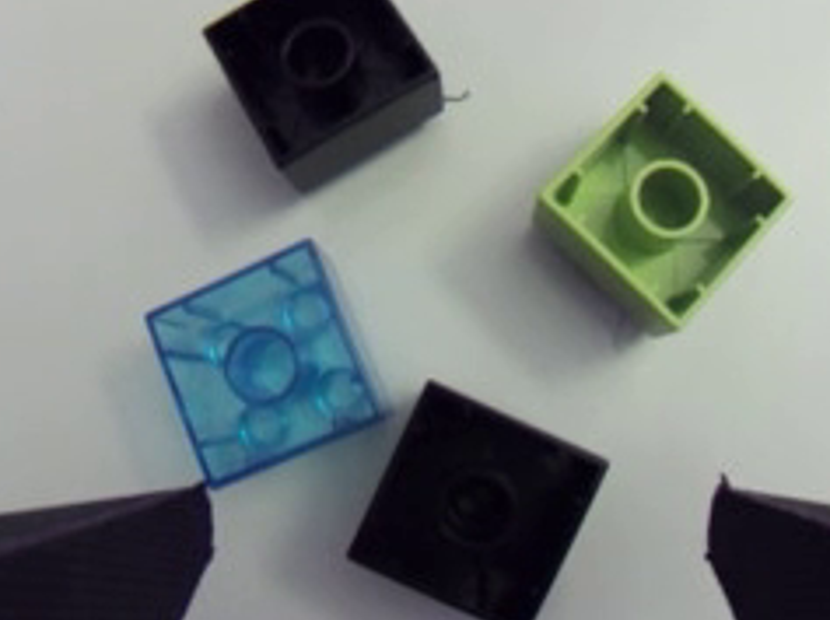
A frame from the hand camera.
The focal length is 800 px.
Input: If a caption for this image read 'the small black square brick at (485,488) is on the right, the small light-blue plastic square brick at (260,355) is on the left', would the caption contain an error?
Output: no
Input: Scanning the image like a line of Arabic text, which would you come to first, the small black square brick at (485,488) or the small light-blue plastic square brick at (260,355)?
Output: the small black square brick
